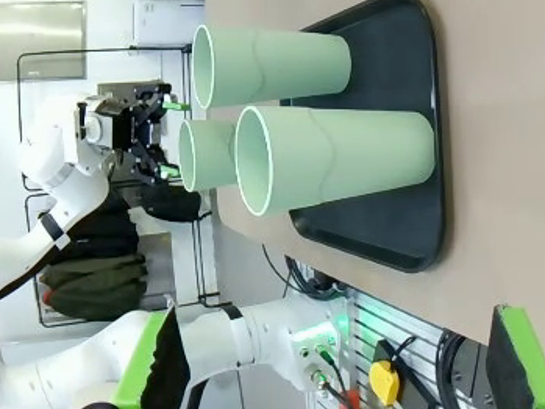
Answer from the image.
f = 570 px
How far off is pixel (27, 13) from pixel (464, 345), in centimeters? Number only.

403

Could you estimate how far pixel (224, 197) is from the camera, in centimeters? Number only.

112

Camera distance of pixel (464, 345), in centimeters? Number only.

67

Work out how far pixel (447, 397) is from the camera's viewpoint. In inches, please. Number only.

28

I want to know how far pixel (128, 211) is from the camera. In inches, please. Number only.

156

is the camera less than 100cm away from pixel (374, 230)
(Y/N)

Y

